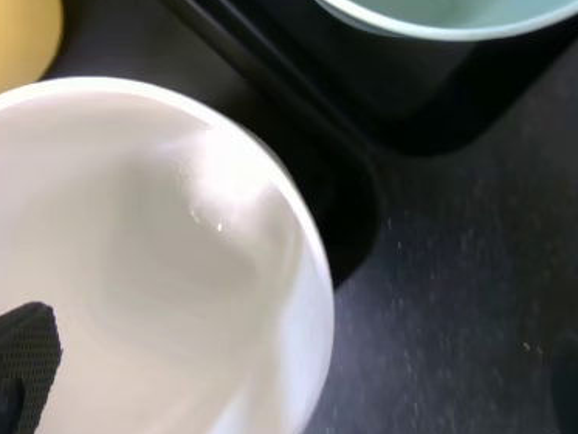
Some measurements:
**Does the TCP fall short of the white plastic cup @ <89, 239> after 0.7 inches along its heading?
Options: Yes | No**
Yes

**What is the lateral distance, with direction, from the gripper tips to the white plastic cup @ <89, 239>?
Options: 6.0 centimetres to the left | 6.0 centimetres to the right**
6.0 centimetres to the left

